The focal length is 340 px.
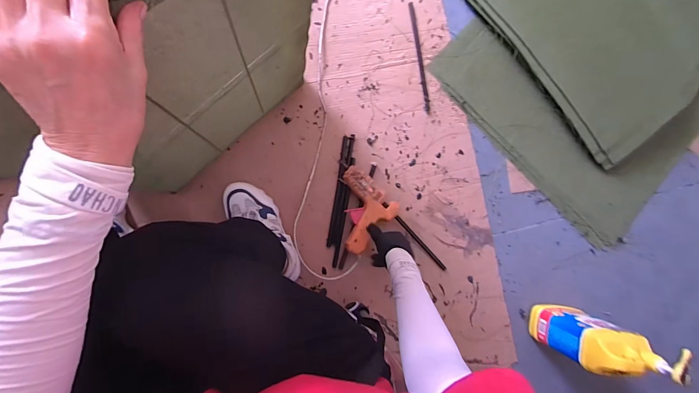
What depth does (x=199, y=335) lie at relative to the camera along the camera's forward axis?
16.99 inches

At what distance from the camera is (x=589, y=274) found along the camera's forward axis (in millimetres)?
968

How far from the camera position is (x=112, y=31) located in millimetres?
213

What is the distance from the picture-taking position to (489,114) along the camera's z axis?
0.883 meters

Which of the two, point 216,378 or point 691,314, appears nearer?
point 216,378

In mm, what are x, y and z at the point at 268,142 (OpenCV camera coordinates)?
(-189, -126, 798)

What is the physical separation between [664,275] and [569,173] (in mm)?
467

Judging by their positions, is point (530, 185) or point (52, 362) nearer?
point (52, 362)

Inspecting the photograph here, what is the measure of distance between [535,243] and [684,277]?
50.0 centimetres

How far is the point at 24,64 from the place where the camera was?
19.8cm

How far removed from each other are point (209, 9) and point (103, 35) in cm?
15.9

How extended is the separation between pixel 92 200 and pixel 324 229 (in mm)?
598

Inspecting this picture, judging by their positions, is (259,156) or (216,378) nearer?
(216,378)

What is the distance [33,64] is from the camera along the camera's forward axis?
19.8 centimetres

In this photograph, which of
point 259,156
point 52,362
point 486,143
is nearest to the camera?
point 52,362

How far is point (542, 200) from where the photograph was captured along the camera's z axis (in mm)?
912

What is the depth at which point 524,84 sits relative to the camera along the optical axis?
879 millimetres

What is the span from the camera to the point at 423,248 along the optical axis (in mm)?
861

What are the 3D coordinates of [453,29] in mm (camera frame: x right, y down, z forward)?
(263, -424, 867)

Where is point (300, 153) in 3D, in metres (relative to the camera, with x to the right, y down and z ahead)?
(-0.117, -0.103, 0.811)

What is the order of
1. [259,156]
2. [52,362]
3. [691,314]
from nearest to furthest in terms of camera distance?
[52,362] < [259,156] < [691,314]

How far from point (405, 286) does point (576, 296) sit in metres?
0.681

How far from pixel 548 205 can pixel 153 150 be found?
92.1 cm
